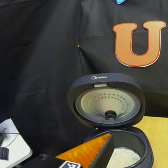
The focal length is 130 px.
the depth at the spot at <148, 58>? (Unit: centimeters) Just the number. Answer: 55.7
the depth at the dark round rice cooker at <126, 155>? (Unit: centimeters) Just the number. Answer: 36.4
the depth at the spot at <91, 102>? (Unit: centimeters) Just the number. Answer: 35.3
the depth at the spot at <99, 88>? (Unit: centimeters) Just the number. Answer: 29.2
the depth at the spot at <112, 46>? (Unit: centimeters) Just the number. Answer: 71.6
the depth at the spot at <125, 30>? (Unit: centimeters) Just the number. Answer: 63.6
